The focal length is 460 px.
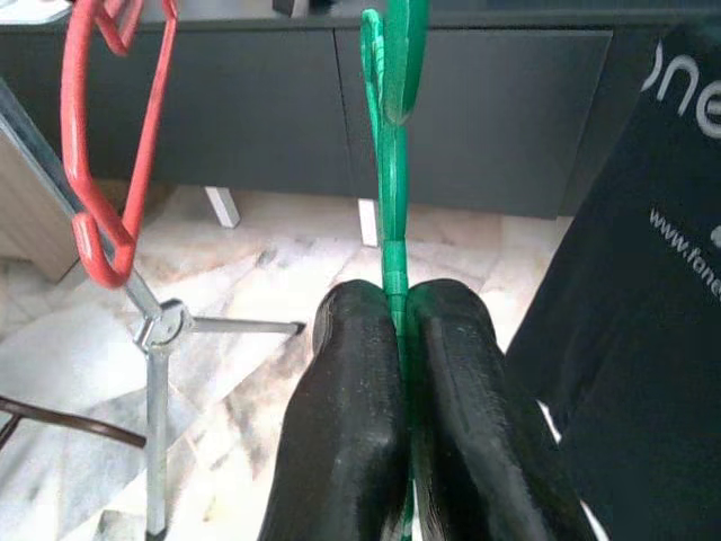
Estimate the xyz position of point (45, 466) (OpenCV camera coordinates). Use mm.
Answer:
(-593, 367, 848)

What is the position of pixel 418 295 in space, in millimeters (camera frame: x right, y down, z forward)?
(11, 5, 88)

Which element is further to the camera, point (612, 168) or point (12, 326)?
point (12, 326)

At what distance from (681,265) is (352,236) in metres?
0.91

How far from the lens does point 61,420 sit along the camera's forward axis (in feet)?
2.56

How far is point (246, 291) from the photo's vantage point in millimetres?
1079

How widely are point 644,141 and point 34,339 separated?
4.038 feet

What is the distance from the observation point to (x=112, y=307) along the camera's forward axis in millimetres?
1091

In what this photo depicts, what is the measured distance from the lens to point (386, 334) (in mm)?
74

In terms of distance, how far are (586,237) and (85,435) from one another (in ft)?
3.10

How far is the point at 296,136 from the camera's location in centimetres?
83.9

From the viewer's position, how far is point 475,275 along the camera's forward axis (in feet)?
3.40

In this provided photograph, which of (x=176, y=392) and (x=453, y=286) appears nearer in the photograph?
(x=453, y=286)

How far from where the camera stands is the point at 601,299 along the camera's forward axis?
14.58 inches

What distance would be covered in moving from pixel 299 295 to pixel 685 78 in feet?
2.88

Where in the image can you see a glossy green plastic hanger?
(390, 169)

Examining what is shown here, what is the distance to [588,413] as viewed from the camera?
421 millimetres
